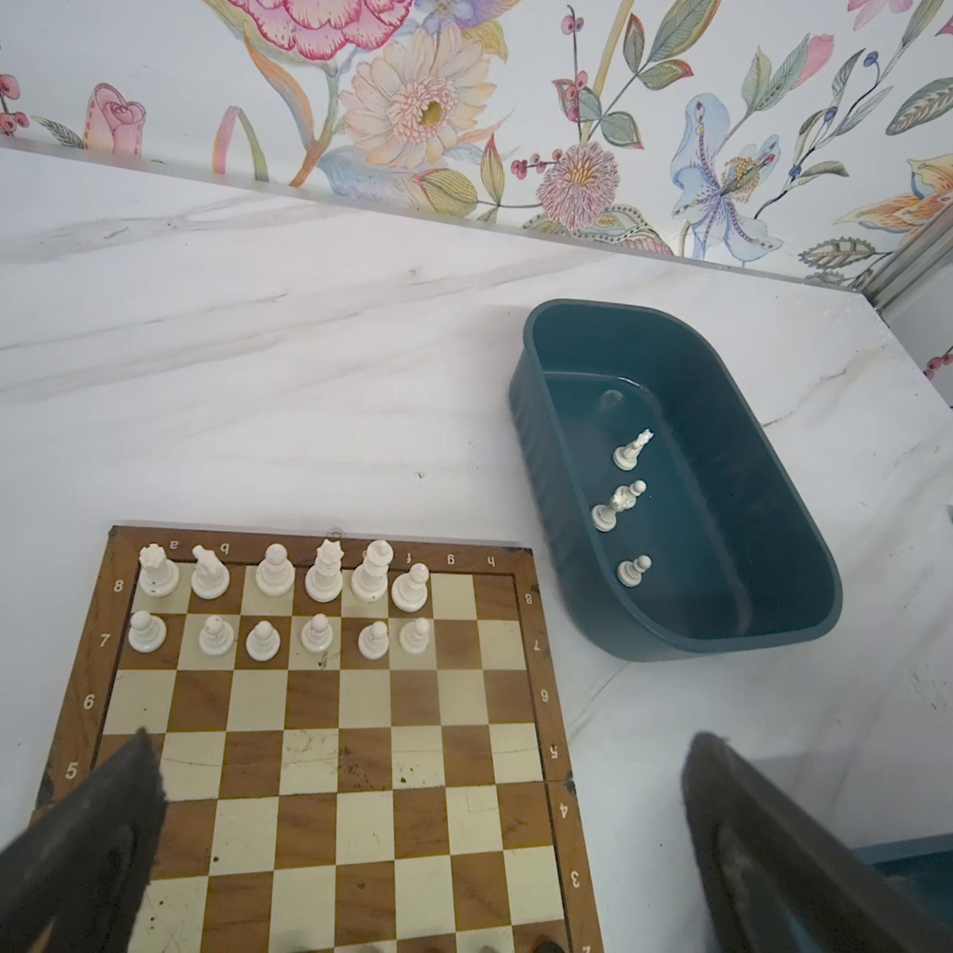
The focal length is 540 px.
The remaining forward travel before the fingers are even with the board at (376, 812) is 8.9 cm.
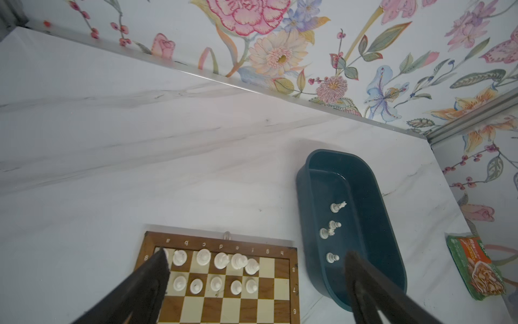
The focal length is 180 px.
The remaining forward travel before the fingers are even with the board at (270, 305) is 8.5 cm.
